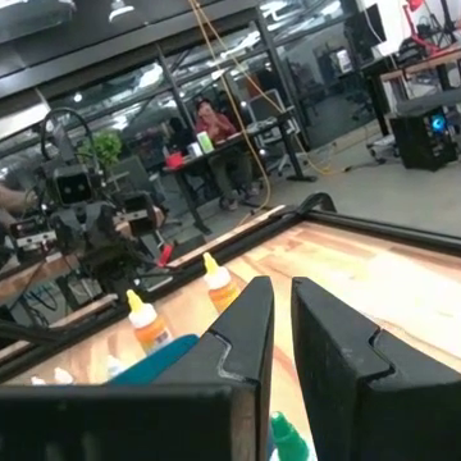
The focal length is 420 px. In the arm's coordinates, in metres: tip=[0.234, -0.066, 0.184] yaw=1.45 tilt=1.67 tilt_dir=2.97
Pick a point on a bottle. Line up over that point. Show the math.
Bottle: pixel (153, 333)
Spot straight below the gripper: below the picture
Offset right in the picture ≈ -0.178 m
Offset up in the picture ≈ 0.313 m
Picture right, in the arm's axes = (cos(yaw), sin(yaw)) = (cos(1.45), sin(1.45)) = (0.121, 0.993)
Picture up, in the arm's axes = (-sin(yaw), cos(yaw)) = (-0.993, 0.121)
Move = offset right × picture right + offset up × picture up = -0.178 × (0.121, 0.993) + 0.313 × (-0.993, 0.121) = (-0.332, -0.139) m
Target = tip + move = (0.234, -0.066) + (-0.332, -0.139) = (-0.098, -0.205) m
Length of the move = √((-0.332)² + (-0.139)²) = 0.360 m
Lined up to begin with (within 0.02 m)? 0.360 ≥ 0.02, so no
